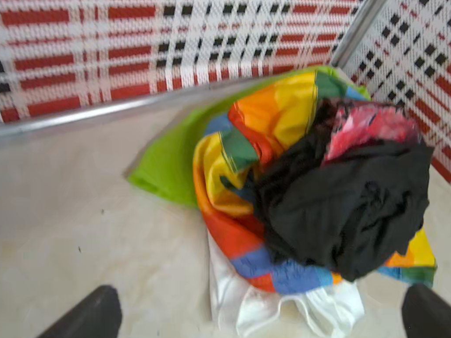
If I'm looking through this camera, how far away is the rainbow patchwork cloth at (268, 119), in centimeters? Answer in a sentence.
The rainbow patchwork cloth at (268, 119) is at a depth of 41.2 cm.
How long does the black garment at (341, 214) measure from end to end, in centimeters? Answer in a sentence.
Tip to tip, the black garment at (341, 214) measures about 18.9 cm.
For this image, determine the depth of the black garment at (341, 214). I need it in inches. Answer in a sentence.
In camera coordinates, the black garment at (341, 214) has a depth of 10.8 in.
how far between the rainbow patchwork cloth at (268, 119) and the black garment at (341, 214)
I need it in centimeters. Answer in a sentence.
The distance separating the rainbow patchwork cloth at (268, 119) and the black garment at (341, 214) is roughly 17.5 cm.
